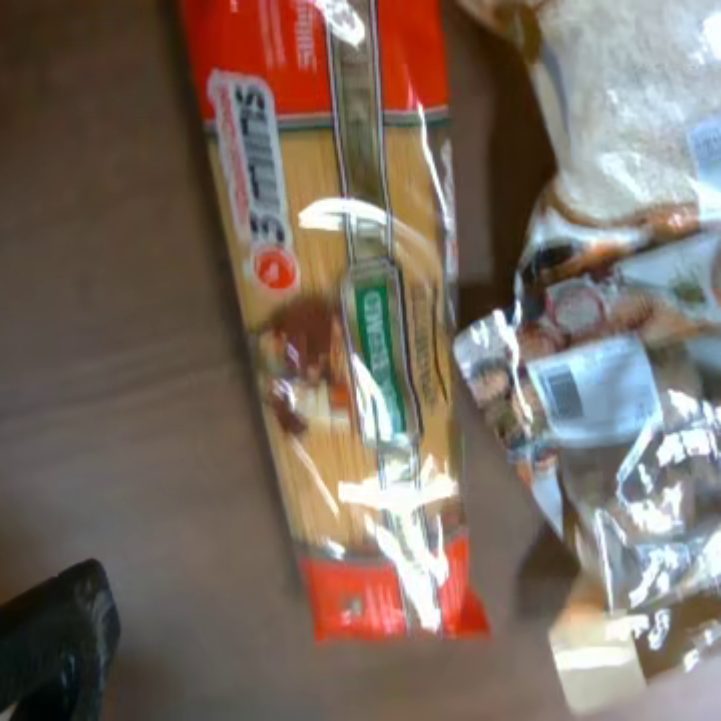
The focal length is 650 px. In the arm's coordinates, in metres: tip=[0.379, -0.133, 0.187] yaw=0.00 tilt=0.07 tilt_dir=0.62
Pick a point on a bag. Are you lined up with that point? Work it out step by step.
Bag: at (319, 73)
Spot straight below the gripper: (413, 285)
Error right in the image ~ -0.030 m
Error up in the image ~ 0.075 m
Image right, in the arm's axes = (cos(yaw), sin(yaw)) = (cos(0.00), sin(0.00)) = (1.000, 0.000)
Image up, in the arm's axes = (-sin(yaw), cos(yaw)) = (0.000, 1.000)
Move = error right * image right + error up * image up = -0.030 * (1.000, 0.000) + 0.075 * (0.000, 1.000) = (-0.030, 0.075) m
New position = tip + move = (0.379, -0.133) + (-0.030, 0.075) = (0.349, -0.058) m
Distance to move = sqrt((-0.030)**2 + 0.075**2) = 0.081 m
Lined up (within 0.02 m)? 0.081 >= 0.02, so no
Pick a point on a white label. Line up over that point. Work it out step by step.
White label: at (595, 381)
Spot straight below the gripper: (413, 285)
Error right in the image ~ 0.076 m
Error up in the image ~ -0.043 m
Image right, in the arm's axes = (cos(yaw), sin(yaw)) = (cos(0.00), sin(0.00)) = (1.000, 0.000)
Image up, in the arm's axes = (-sin(yaw), cos(yaw)) = (0.000, 1.000)
Move = error right * image right + error up * image up = 0.076 * (1.000, 0.000) + (-0.043) * (0.000, 1.000) = (0.076, -0.043) m
New position = tip + move = (0.379, -0.133) + (0.076, -0.043) = (0.455, -0.176) m
Distance to move = sqrt(0.076**2 + (-0.043)**2) = 0.087 m
Already lined up (within 0.02 m)? 0.087 >= 0.02, so no
